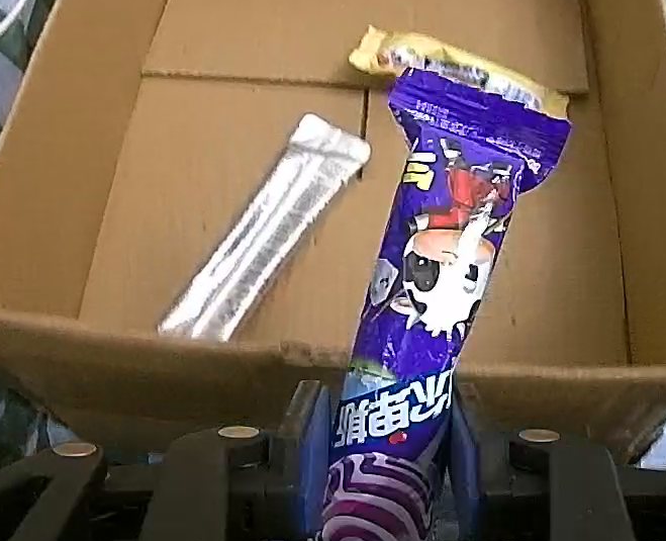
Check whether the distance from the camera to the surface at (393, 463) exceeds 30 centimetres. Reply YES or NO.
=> NO
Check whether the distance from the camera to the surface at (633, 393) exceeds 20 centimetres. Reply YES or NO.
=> YES
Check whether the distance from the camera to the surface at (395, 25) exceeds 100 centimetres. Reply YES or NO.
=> NO
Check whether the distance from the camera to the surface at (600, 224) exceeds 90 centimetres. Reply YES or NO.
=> NO
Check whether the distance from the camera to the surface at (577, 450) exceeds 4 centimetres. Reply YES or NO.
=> YES
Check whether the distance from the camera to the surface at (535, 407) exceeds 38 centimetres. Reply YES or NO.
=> NO
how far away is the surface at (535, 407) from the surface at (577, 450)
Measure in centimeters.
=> 16.1 centimetres
